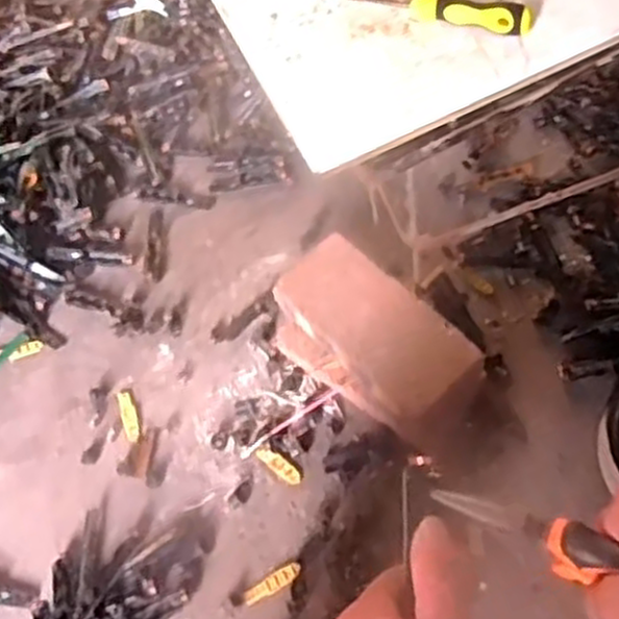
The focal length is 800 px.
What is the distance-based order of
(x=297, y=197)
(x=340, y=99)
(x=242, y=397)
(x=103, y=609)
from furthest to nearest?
(x=297, y=197)
(x=242, y=397)
(x=103, y=609)
(x=340, y=99)

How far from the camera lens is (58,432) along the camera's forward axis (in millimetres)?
930

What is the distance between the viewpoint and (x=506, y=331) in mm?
900

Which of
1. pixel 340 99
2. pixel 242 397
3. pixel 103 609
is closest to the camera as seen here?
pixel 340 99

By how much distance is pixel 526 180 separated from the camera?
970 millimetres

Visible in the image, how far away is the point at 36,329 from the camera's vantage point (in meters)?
0.984

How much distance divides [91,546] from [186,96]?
564 mm

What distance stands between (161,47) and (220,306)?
393mm

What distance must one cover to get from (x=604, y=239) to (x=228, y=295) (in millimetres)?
451

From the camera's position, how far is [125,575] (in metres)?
0.845

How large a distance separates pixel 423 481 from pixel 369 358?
0.426 metres

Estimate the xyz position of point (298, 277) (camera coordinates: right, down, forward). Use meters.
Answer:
(-0.011, -0.036, 0.873)

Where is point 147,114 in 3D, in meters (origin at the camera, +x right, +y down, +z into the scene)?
(-0.215, -0.262, 1.072)

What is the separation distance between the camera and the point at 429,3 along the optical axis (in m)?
0.533

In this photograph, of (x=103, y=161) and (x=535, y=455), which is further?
(x=103, y=161)

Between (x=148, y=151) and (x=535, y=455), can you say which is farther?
(x=148, y=151)

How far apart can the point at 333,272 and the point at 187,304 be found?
0.199 metres

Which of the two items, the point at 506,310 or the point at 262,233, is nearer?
the point at 506,310

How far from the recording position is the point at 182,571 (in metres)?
0.843

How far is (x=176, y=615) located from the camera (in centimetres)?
82.9

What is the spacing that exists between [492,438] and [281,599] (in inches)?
10.17

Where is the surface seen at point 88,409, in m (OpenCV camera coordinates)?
(-0.242, 0.106, 0.938)

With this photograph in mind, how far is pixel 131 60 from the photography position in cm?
109.7
